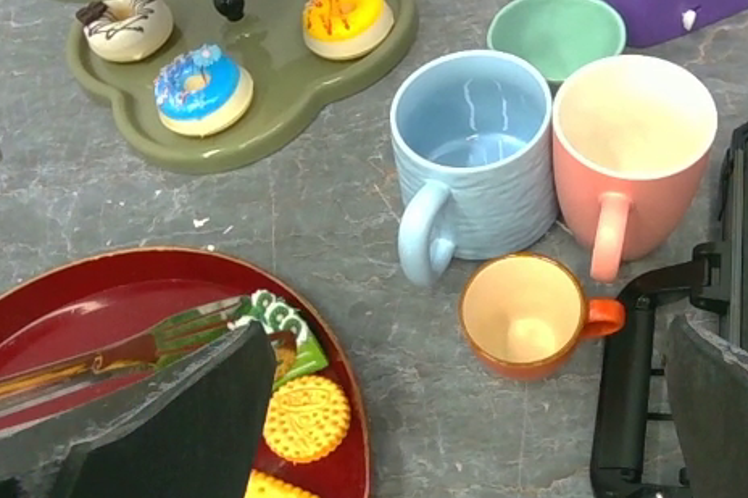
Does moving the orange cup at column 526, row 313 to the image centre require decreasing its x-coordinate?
Yes

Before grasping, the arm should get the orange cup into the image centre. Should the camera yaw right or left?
Right

